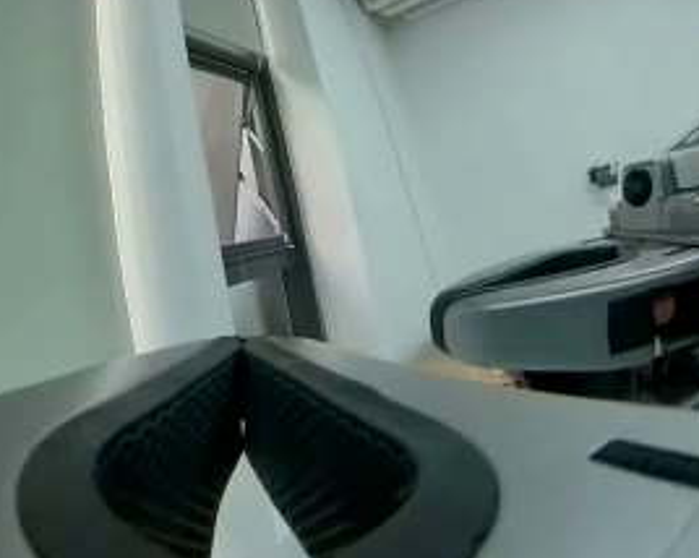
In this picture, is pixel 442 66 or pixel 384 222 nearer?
pixel 384 222

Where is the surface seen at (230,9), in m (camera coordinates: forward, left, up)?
(1.201, 0.412, 1.008)

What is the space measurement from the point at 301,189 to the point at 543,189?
1763mm

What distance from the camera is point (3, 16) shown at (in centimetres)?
46.8

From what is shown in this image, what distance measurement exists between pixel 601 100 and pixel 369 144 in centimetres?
170.5

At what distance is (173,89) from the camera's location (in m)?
0.69

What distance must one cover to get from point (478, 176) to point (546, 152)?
18.02 inches

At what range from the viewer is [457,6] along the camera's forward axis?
91.83 inches

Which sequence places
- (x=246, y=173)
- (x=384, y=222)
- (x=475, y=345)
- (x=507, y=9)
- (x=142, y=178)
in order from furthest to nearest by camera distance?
1. (x=507, y=9)
2. (x=384, y=222)
3. (x=246, y=173)
4. (x=142, y=178)
5. (x=475, y=345)

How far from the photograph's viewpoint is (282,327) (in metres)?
1.61

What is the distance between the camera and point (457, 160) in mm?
2596

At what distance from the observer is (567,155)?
2415 millimetres

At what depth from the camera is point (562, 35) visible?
7.277 feet

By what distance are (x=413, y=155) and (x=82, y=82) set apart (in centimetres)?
196.3

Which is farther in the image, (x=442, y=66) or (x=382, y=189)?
(x=442, y=66)

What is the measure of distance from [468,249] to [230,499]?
225.4 centimetres

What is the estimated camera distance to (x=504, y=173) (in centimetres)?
254.0

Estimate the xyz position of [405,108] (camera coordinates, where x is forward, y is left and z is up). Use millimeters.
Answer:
(2404, -397, 1057)

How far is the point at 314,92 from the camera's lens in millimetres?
1389

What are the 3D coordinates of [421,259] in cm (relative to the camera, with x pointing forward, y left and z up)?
(216.2, -37.6, 9.6)

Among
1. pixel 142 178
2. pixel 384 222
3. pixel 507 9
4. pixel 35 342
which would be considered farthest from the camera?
pixel 507 9

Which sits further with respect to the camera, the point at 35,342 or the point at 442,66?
the point at 442,66

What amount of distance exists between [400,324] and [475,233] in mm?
1211
